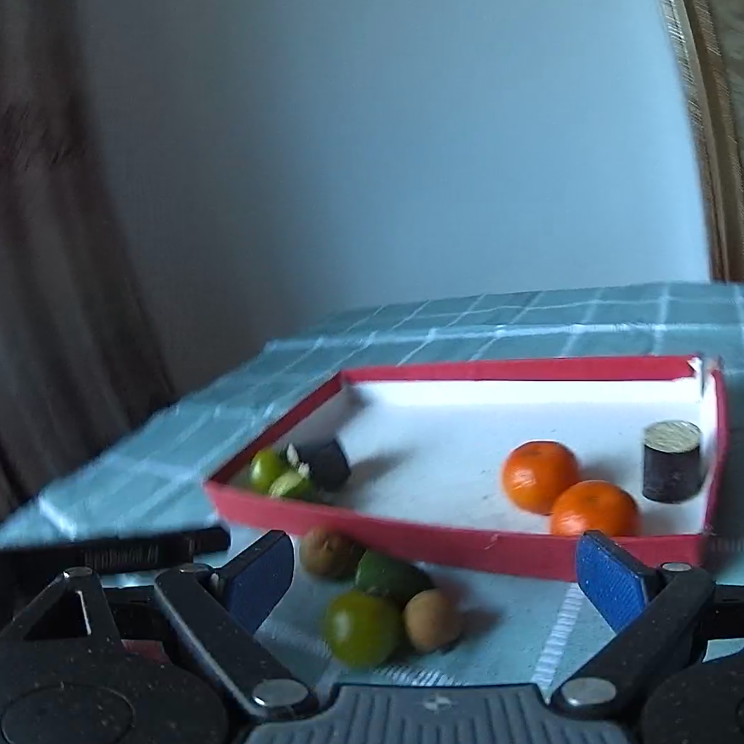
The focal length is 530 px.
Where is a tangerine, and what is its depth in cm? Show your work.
Position in the image: (536, 472)
Endpoints: (513, 501), (564, 445)
Size in pixels = sqrt((564 - 513)^2 + (501 - 445)^2) = 76 px
True size ≈ 4.1 cm
Distance = focal length * true size / size in pixels = 530 * 4.1 / 76 = 28.6 cm
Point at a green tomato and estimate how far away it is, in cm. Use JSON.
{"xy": [361, 624], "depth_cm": 20.4}
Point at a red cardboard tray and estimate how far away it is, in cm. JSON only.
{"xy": [427, 437], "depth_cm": 39.2}
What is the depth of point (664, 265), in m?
0.845
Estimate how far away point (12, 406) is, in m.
0.733
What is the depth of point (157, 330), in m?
1.128
